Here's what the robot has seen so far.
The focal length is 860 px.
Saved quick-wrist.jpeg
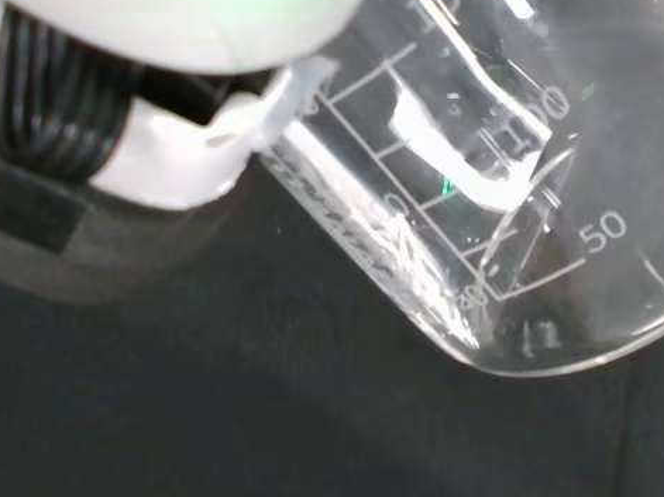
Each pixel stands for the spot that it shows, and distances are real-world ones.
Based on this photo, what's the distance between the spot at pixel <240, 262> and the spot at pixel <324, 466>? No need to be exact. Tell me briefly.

7 cm or so.

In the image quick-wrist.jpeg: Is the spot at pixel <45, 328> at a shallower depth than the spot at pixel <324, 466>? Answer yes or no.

yes

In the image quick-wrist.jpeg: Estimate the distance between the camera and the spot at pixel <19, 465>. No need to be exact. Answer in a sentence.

I'd say 21 cm.

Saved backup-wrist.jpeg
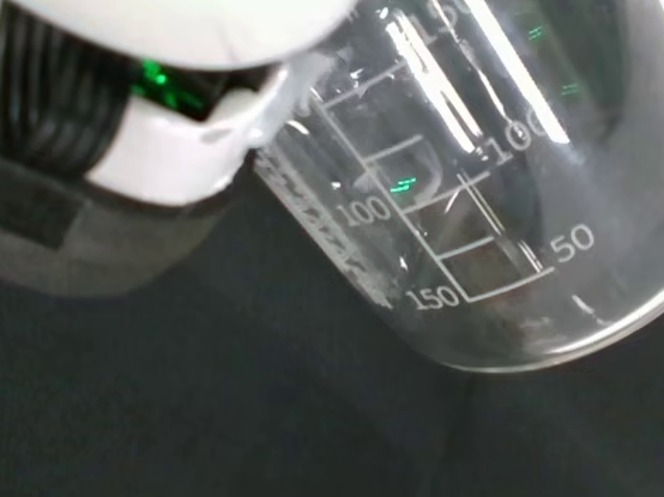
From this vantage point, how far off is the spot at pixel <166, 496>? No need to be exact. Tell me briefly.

About 26 cm from the camera.

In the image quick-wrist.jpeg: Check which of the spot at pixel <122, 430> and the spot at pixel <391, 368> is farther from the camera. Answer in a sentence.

My answer is the spot at pixel <391, 368>.

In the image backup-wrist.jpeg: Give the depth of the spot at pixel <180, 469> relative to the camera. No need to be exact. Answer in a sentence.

The camera is 26 cm from the spot at pixel <180, 469>.

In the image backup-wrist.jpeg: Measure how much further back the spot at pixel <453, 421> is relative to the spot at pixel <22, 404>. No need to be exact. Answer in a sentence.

The gap is 12 cm.

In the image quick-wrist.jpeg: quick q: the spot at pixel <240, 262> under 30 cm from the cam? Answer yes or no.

yes

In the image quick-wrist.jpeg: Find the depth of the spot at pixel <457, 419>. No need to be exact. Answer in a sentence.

The spot at pixel <457, 419> sits about 29 cm away.

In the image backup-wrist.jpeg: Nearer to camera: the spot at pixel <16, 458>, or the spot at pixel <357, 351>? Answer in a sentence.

Pretty sure it's the spot at pixel <16, 458>.

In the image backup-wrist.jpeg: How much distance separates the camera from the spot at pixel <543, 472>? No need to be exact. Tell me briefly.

Close to 39 cm.

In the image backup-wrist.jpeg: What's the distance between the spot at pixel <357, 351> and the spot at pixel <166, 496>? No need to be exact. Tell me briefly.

9 cm or so.

